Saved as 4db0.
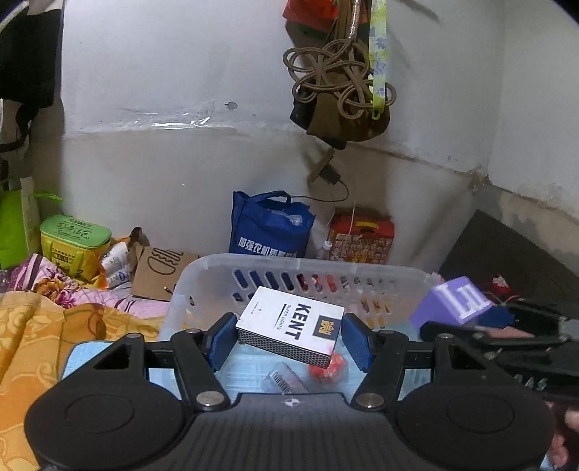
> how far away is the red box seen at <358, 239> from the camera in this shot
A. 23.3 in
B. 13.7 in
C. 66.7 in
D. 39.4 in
D.
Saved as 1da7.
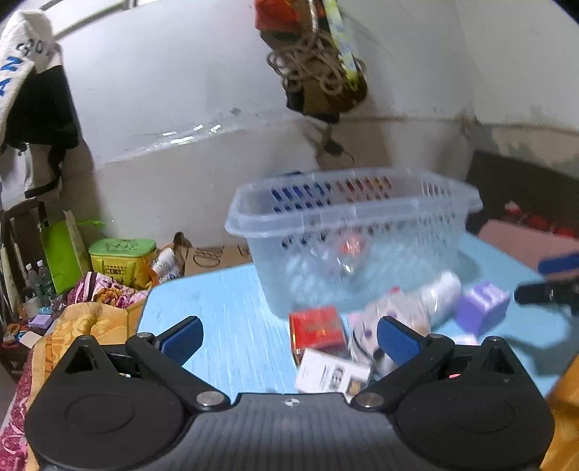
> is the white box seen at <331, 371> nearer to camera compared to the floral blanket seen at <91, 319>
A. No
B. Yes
B.
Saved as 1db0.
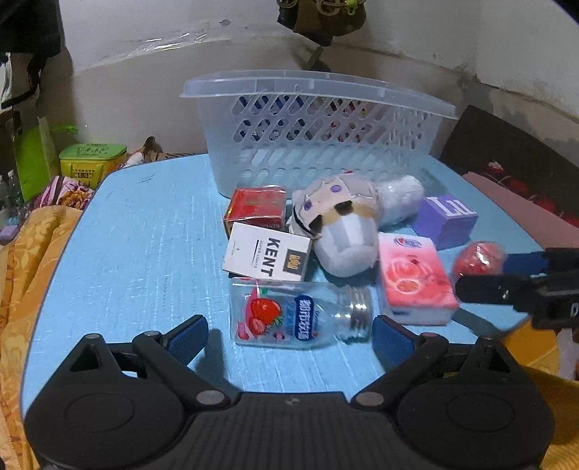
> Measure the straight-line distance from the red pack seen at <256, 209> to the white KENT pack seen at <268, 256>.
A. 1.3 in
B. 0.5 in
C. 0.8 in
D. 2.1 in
D.
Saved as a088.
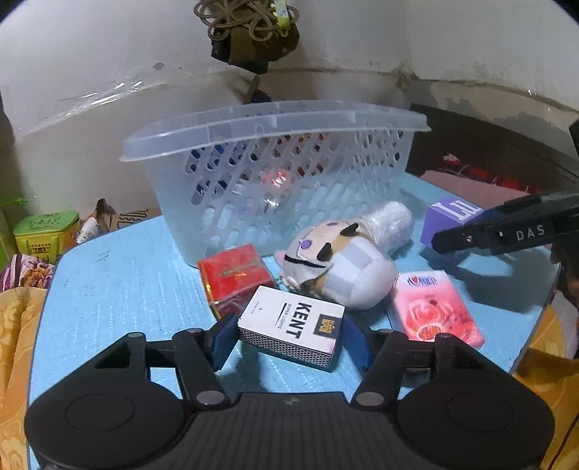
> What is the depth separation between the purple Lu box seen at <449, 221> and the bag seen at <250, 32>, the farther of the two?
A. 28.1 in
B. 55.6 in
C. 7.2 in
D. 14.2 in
D.
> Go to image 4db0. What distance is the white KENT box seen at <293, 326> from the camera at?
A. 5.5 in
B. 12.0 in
A.
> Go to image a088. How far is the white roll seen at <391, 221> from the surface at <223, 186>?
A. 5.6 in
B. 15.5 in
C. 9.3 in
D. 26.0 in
A.
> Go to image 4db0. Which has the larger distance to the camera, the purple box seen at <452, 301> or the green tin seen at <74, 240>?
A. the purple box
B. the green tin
B.
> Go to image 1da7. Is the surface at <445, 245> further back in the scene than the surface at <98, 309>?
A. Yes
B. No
B.
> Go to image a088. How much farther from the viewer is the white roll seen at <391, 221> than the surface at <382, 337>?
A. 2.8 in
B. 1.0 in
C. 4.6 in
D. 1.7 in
C.
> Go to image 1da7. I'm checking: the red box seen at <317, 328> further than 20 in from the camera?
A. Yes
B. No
B.
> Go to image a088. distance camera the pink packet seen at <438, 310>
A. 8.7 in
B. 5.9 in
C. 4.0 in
B.
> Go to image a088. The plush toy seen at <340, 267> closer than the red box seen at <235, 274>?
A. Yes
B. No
A.
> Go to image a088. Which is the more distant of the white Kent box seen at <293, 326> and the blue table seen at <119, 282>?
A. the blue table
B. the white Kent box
A.
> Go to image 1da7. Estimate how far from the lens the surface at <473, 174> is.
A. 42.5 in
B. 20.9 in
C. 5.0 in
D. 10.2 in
A.
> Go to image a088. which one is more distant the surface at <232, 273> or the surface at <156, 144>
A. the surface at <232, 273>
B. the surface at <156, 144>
A.
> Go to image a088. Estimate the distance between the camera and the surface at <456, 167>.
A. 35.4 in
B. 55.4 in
A.
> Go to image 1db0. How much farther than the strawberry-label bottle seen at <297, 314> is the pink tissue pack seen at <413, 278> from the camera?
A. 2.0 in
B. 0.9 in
B.
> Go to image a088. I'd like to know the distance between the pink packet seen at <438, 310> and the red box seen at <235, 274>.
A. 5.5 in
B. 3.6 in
A.
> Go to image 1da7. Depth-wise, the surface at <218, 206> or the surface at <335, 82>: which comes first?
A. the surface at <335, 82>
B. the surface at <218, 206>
A.
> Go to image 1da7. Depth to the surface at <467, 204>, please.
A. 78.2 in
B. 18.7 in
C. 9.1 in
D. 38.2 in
C.
